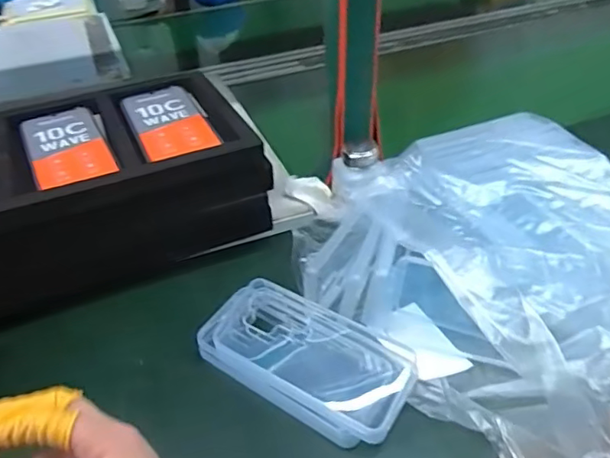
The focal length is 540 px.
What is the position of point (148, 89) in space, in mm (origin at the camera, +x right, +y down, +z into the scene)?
(-193, -172, 664)

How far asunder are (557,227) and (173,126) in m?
0.40

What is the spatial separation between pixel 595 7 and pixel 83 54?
1175mm

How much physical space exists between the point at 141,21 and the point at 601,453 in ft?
4.50

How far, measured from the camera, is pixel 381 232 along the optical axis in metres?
0.53

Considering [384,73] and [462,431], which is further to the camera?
[384,73]

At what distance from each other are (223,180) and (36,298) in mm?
222

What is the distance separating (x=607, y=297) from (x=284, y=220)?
0.35 m

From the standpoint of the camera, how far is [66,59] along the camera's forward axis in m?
1.11

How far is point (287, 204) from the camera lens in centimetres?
67.4

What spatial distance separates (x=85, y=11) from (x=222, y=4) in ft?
1.15

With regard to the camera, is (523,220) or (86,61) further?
(86,61)

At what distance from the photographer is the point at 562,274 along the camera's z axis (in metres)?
0.44

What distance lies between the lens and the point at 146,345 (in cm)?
52.8

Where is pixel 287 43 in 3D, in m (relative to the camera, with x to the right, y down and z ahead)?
(-0.037, -0.394, 1.156)

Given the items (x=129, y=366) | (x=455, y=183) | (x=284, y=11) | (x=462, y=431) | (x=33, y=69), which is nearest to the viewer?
(x=462, y=431)

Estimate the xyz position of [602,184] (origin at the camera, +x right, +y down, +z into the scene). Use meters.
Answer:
(0.316, -0.047, 0.590)

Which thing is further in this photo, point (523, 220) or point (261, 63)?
point (261, 63)

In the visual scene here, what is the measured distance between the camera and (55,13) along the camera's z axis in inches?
53.44

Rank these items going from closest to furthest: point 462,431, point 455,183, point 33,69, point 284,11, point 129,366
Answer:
point 462,431 → point 129,366 → point 455,183 → point 33,69 → point 284,11

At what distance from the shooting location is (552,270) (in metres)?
0.44

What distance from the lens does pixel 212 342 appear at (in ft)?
1.66

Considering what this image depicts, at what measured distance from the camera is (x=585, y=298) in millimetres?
420
